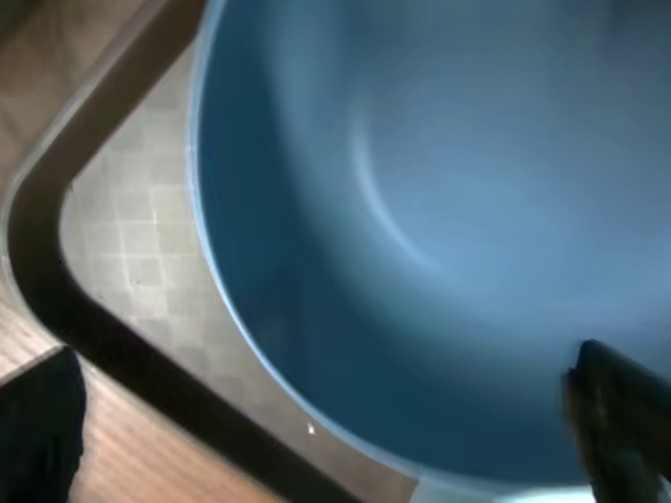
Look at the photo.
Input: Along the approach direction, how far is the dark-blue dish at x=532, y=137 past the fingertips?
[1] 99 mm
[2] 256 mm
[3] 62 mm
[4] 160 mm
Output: 1
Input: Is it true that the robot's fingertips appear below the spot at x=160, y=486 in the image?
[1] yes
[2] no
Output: 2
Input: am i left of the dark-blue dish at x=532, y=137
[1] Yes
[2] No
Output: 1
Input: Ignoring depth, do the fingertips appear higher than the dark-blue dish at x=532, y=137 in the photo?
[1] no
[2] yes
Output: 1
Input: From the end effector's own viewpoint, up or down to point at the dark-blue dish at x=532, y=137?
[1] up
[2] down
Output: 1
